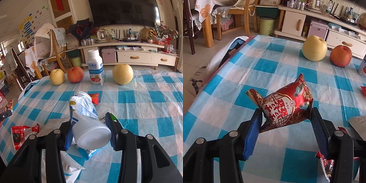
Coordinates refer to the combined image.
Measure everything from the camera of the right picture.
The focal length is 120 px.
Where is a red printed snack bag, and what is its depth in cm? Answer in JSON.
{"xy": [288, 103], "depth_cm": 11.2}
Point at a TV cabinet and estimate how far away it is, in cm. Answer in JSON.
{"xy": [338, 40], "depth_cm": 129.7}
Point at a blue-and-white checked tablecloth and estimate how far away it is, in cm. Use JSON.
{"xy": [268, 62], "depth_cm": 32.9}
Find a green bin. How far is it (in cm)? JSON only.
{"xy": [267, 26], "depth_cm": 142.1}
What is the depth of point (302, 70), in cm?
32.7
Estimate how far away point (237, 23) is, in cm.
164.7
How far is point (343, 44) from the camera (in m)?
1.30
